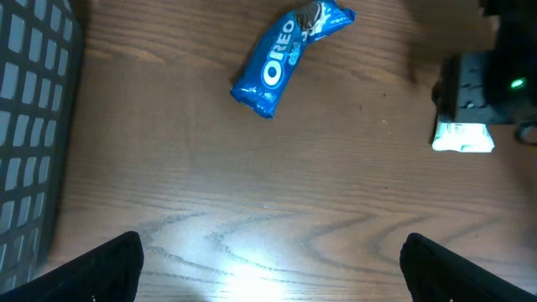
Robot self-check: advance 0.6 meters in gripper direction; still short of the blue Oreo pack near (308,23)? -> no
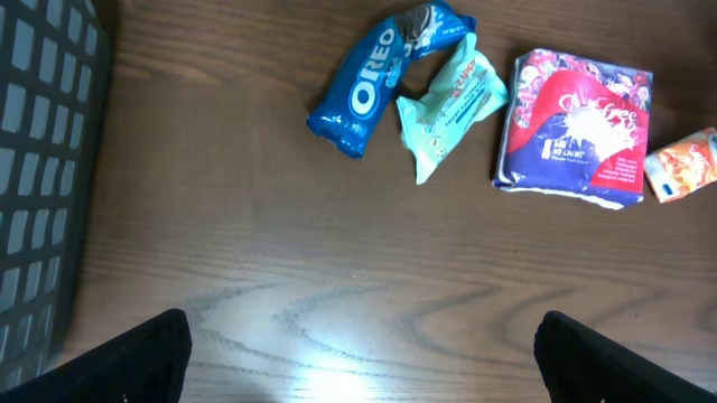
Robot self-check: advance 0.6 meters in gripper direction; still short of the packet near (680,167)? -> no
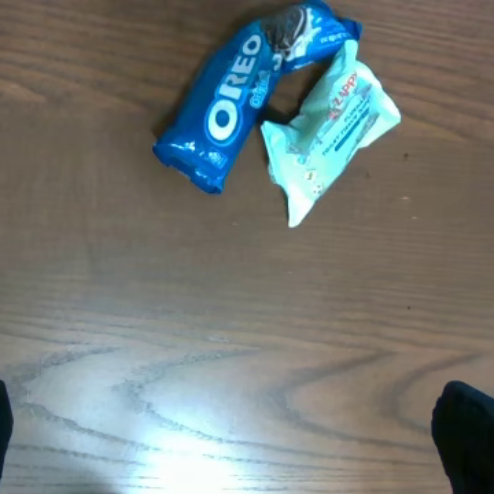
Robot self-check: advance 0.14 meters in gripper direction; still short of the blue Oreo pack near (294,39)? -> yes
